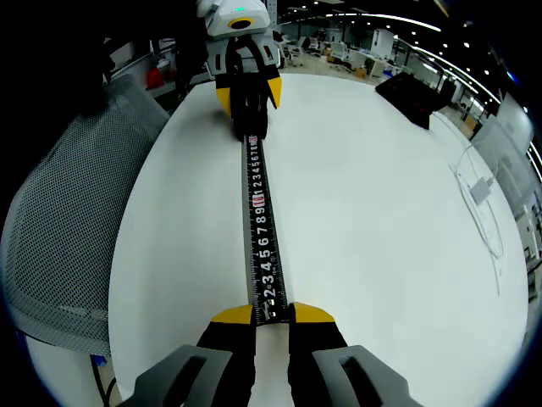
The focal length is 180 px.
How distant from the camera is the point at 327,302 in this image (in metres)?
0.12

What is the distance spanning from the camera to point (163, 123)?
305 millimetres

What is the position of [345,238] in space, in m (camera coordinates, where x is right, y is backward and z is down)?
(0.065, -0.149, 0.021)

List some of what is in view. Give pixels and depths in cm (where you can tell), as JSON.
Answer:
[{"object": "black tape measure case", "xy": [246, 101], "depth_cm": 21.5}, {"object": "grey mesh chair", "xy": [63, 220]}]

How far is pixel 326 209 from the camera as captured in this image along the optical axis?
0.540 feet

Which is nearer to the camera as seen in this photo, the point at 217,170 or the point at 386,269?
the point at 386,269

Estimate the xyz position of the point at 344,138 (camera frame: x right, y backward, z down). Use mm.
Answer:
(100, -220, -107)

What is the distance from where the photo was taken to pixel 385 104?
0.31 metres

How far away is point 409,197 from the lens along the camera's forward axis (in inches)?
6.72

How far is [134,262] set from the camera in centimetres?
13.6

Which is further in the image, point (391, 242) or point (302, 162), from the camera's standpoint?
point (302, 162)

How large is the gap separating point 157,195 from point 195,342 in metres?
0.16

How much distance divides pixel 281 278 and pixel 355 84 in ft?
1.86

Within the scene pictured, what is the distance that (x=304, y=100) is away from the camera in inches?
11.28

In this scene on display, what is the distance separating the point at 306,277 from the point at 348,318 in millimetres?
49

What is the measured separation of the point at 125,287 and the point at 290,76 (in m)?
0.60

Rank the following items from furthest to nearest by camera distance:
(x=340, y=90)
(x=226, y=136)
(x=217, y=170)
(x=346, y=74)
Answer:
(x=346, y=74), (x=340, y=90), (x=226, y=136), (x=217, y=170)

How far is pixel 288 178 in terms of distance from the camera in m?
0.18
